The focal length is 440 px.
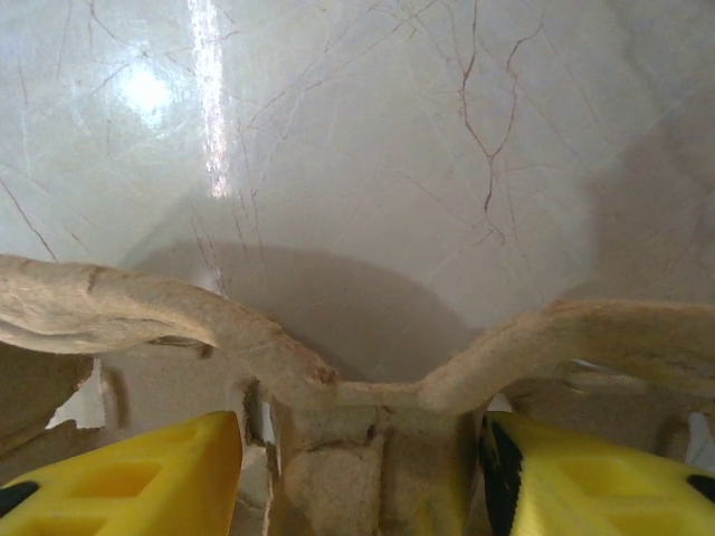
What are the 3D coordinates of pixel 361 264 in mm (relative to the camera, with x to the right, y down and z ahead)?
(2, -1, 107)

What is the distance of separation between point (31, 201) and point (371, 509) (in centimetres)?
11.1

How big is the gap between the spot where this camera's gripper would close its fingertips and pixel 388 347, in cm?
2.5

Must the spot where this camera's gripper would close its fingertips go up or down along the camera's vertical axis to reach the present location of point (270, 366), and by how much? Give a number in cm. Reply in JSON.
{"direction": "up", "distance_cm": 2.0}

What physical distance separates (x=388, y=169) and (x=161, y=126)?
55mm

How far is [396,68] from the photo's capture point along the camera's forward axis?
0.10 metres

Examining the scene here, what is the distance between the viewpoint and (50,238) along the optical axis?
11.4cm

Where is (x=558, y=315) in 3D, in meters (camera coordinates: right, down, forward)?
(0.028, 0.006, 0.060)

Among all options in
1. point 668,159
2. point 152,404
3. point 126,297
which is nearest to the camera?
point 126,297

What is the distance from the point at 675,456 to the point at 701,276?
4.6cm

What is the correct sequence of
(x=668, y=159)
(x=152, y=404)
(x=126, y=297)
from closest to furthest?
1. (x=126, y=297)
2. (x=668, y=159)
3. (x=152, y=404)

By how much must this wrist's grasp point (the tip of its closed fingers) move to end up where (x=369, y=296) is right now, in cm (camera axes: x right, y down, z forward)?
(0.3, -2.8, 1.6)

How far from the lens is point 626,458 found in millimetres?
69

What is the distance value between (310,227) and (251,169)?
0.02 metres

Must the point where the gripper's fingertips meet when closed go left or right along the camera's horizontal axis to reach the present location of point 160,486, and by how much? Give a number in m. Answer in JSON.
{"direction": "left", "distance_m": 0.029}

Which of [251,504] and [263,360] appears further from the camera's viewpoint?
[251,504]

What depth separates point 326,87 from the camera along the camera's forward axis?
0.320 feet

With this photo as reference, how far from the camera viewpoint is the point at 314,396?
0.07 m

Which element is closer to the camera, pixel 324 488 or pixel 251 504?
pixel 324 488

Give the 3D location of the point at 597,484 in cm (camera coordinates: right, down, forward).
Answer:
(4.0, 3.5, 7.0)

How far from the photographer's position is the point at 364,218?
0.10m

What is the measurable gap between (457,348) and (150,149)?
0.294 feet

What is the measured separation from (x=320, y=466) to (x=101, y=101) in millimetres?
96

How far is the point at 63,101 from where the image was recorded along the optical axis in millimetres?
105

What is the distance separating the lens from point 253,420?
4.61 inches

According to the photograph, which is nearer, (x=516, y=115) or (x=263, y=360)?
(x=263, y=360)

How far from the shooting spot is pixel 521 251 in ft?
0.34
